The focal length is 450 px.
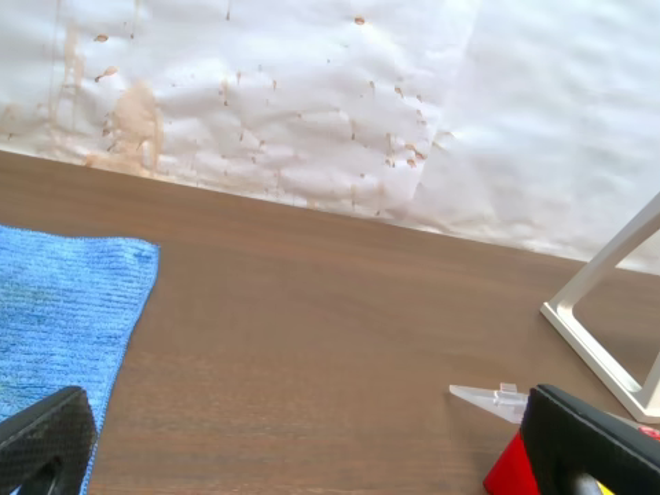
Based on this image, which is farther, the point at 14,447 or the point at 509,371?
the point at 509,371

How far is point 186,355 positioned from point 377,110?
409 mm

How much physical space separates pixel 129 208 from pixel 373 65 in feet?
1.13

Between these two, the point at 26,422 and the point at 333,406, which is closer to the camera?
the point at 26,422

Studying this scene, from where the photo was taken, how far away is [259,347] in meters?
0.36

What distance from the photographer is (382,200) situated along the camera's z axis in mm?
653

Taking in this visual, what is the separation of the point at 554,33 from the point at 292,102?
13.70 inches

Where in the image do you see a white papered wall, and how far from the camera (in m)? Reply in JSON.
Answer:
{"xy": [281, 96], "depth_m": 0.564}

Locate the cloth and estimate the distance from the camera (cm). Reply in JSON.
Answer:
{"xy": [33, 330], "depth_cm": 30.2}

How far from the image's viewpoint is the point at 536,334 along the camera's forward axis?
0.51 meters

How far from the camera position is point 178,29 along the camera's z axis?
0.51 metres

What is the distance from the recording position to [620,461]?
0.225 feet

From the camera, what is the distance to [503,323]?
50.9 cm

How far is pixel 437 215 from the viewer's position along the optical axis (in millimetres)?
680

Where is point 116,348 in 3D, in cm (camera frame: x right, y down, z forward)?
(-15.4, 7.3, 31.0)

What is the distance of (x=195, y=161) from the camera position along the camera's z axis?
0.58m

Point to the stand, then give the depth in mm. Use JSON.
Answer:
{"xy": [651, 316], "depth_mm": 642}

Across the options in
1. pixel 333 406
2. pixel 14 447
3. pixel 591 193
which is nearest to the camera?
pixel 14 447

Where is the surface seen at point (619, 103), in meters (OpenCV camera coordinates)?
(0.403, -0.201, 0.652)

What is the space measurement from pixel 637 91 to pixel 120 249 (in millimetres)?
702
